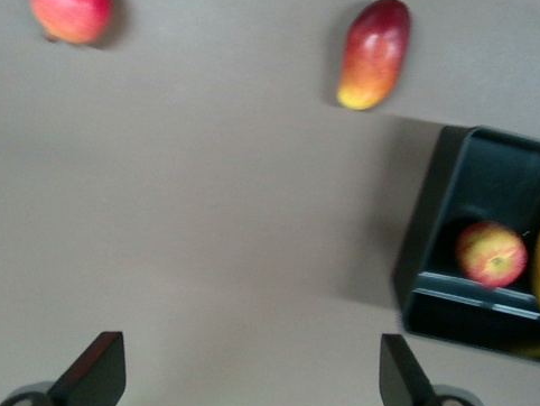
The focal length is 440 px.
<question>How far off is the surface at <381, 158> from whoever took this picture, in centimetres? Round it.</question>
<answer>54</answer>
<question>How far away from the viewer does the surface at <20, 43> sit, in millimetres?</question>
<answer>519</answer>
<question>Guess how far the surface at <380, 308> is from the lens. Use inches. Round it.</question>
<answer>23</answer>
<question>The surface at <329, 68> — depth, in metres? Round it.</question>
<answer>0.51</answer>
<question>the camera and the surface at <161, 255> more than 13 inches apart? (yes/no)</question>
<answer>Yes</answer>
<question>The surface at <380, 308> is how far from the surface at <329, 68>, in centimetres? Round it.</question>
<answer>33</answer>
